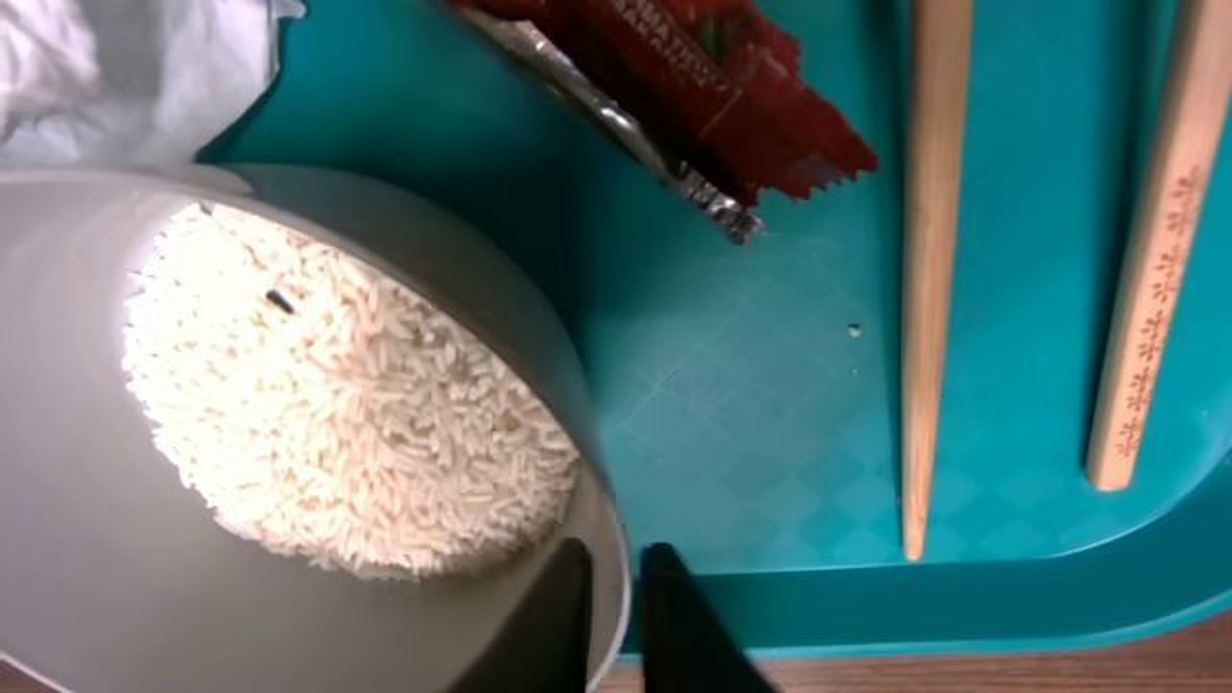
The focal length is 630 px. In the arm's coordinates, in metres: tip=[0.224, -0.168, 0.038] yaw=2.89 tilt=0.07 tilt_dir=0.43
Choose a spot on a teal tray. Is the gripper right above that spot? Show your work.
Teal tray: pixel (745, 391)
Spot straight below the gripper: (626, 405)
Offset right in the picture ≈ 0.025 m
Offset up in the picture ≈ 0.004 m
Picture right, in the arm's axes = (cos(yaw), sin(yaw)) = (cos(2.89), sin(2.89)) = (-0.969, 0.249)
Picture up, in the arm's axes = (-sin(yaw), cos(yaw)) = (-0.249, -0.969)
Move = offset right * picture right + offset up * picture up = 0.025 * (-0.969, 0.249) + 0.004 * (-0.249, -0.969) = (-0.025, 0.002) m
New position = tip + move = (0.224, -0.168) + (-0.025, 0.002) = (0.199, -0.166) m
Length of the move = sqrt((-0.025)^2 + 0.002^2) = 0.025 m
Lined up (within 0.02 m)? 0.025 >= 0.02, so no
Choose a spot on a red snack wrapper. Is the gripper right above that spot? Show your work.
Red snack wrapper: pixel (695, 64)
Spot straight below the gripper: (626, 405)
Offset right in the picture ≈ 0.008 m
Offset up in the picture ≈ 0.069 m
Picture right, in the arm's axes = (cos(yaw), sin(yaw)) = (cos(2.89), sin(2.89)) = (-0.969, 0.249)
Picture up, in the arm's axes = (-sin(yaw), cos(yaw)) = (-0.249, -0.969)
Move = offset right * picture right + offset up * picture up = 0.008 * (-0.969, 0.249) + 0.069 * (-0.249, -0.969) = (-0.025, -0.065) m
New position = tip + move = (0.224, -0.168) + (-0.025, -0.065) = (0.199, -0.233) m
Length of the move = sqrt((-0.025)^2 + (-0.065)^2) = 0.070 m
Lined up (within 0.02 m)? 0.070 >= 0.02, so no
